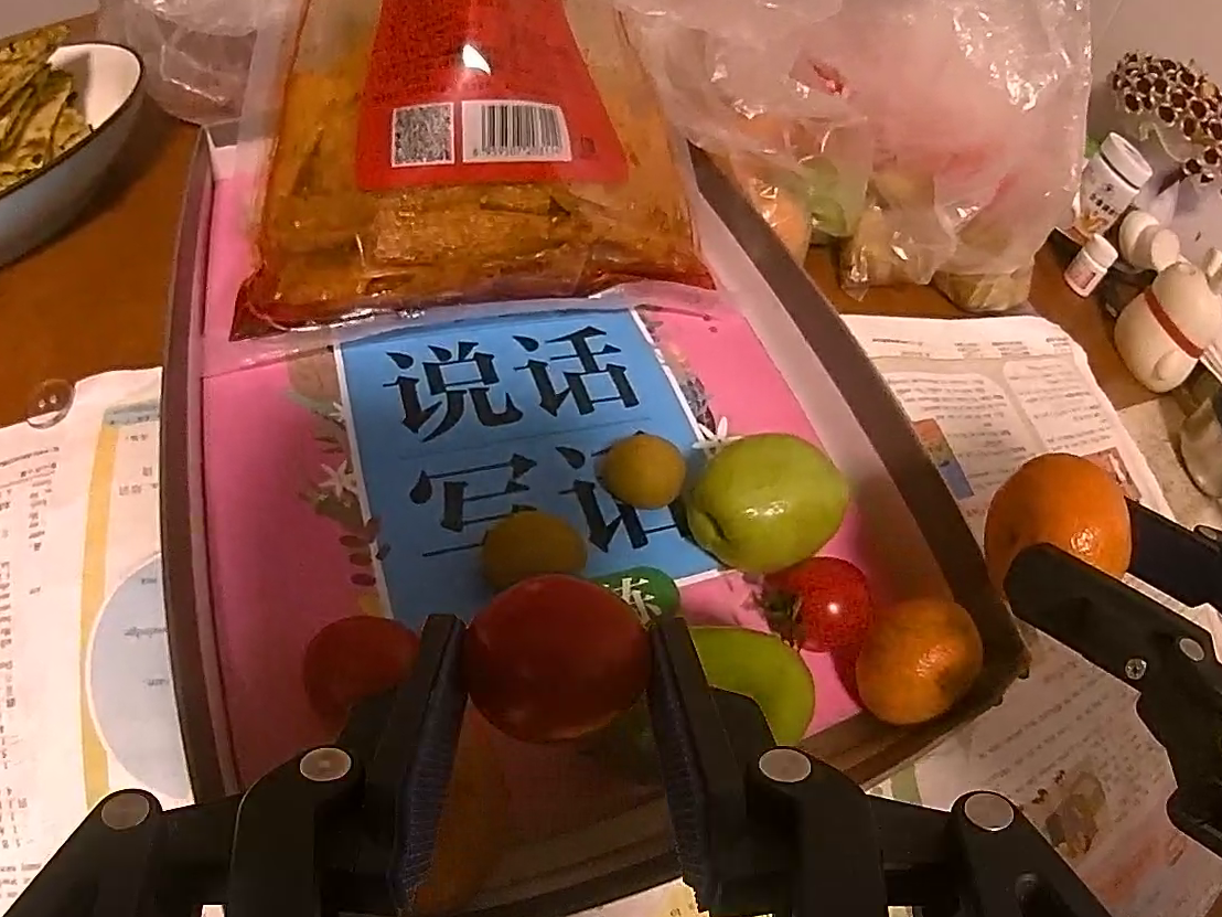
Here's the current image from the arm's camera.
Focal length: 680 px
How wide do my fingers need to spread to hold the dark red tomato in millimeters? Answer in a sentence.
=> To grasp the dark red tomato, the gripper must open about 30 millimeters.
So how far away from us is the pink-and-blue book in this picture in millimeters? Answer in a sentence.
=> From the lens, the pink-and-blue book is about 211 millimeters away.
Work out whether the dark red tomato or the red-labelled snack bag is the more distant one. Answer in a sentence.
=> Looking at the dark red tomato and the red-labelled snack bag, the one further back is the red-labelled snack bag.
